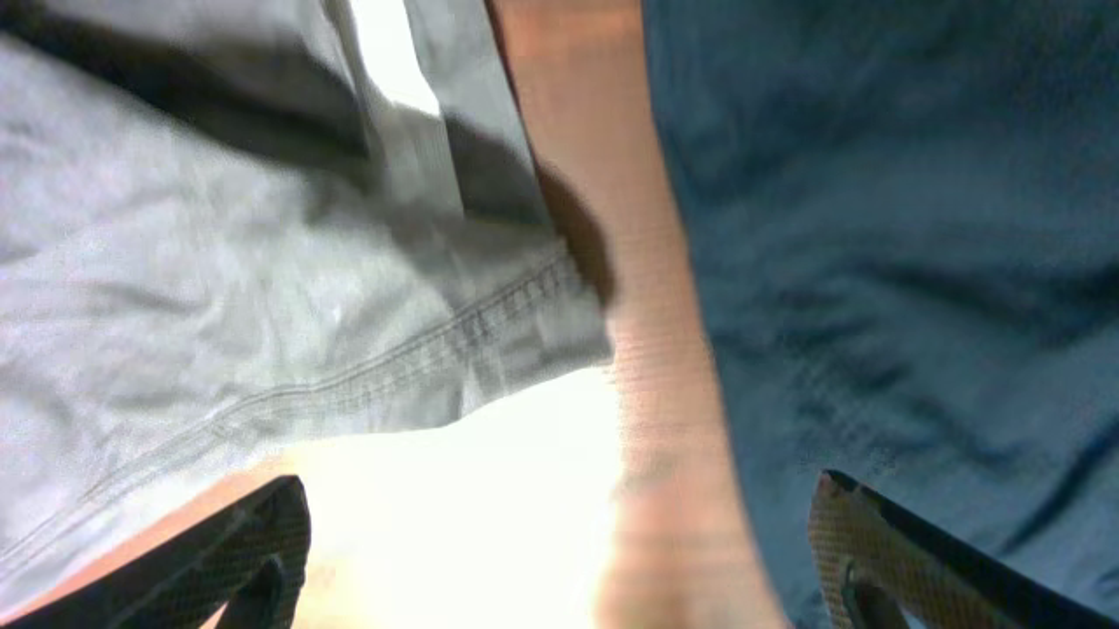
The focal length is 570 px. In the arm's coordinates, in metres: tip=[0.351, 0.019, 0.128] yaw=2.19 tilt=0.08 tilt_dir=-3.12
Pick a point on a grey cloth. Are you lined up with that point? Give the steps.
Grey cloth: pixel (254, 306)
Spot straight below the gripper: (541, 284)
Offset right in the image ≈ -0.116 m
Offset up in the image ≈ -0.013 m
Image right, in the arm's axes = (cos(yaw), sin(yaw)) = (cos(2.19), sin(2.19)) = (-0.580, 0.814)
Image up, in the arm's axes = (-sin(yaw), cos(yaw)) = (-0.814, -0.580)
Move = offset right × image right + offset up × image up = -0.116 × (-0.580, 0.814) + (-0.013) × (-0.814, -0.580) = (0.078, -0.087) m
New position = tip + move = (0.351, 0.019) + (0.078, -0.087) = (0.429, -0.068) m
Length of the move = √(0.078² + (-0.087)²) = 0.117 m
Lined up (within 0.02 m)? 0.117 ≥ 0.02, so no
